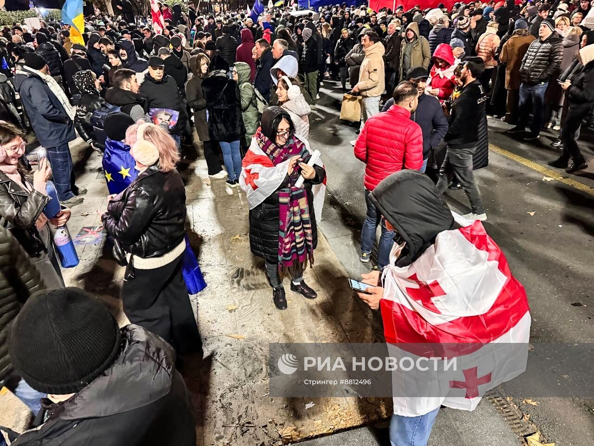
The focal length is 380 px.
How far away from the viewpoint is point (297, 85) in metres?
5.53

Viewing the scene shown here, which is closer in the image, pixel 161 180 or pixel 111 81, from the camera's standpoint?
pixel 161 180

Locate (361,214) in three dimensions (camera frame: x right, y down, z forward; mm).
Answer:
(992, -124, 5895)

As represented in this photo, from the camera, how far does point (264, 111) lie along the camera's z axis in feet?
11.3

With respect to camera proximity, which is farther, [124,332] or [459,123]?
[459,123]

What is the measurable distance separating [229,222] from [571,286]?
4.39m

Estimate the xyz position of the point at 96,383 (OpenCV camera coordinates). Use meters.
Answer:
(-0.70, 0.56, 1.34)

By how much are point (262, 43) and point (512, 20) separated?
702 centimetres

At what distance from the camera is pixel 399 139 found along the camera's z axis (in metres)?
3.91

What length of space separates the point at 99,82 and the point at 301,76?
5433 mm

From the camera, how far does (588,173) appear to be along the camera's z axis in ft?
21.5

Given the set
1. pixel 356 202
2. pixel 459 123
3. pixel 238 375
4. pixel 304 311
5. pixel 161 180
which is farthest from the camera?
pixel 356 202

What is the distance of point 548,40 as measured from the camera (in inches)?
288

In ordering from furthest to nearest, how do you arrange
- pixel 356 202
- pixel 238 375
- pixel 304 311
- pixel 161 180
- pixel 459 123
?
pixel 356 202 → pixel 459 123 → pixel 304 311 → pixel 238 375 → pixel 161 180

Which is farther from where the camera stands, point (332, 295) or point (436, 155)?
point (436, 155)

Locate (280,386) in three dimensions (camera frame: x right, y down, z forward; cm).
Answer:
(-14, 138, 325)

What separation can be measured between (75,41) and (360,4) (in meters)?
16.7

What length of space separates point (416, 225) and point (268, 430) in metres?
1.99

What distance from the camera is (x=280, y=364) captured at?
3457mm

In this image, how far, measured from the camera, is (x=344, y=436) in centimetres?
287

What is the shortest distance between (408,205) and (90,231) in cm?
511

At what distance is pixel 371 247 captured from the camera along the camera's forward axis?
189 inches

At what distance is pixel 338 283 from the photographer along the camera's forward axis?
175 inches
